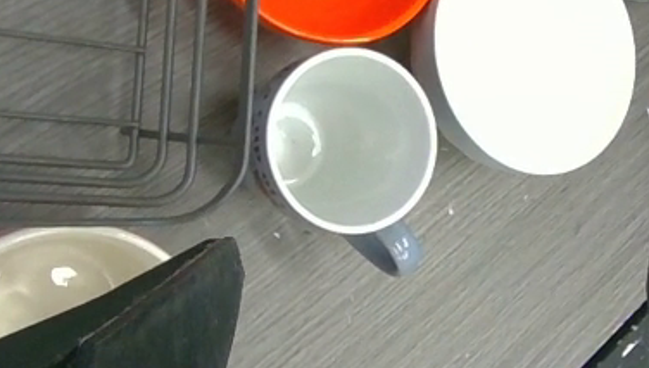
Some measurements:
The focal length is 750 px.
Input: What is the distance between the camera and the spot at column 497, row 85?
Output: 34.0 cm.
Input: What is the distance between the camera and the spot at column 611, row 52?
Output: 35.6 cm.
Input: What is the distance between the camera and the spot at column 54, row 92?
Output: 32.5 cm.
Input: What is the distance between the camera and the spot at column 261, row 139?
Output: 26.7 cm.
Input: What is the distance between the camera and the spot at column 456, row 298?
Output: 39.5 cm.
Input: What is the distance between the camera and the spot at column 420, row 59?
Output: 32.5 cm.
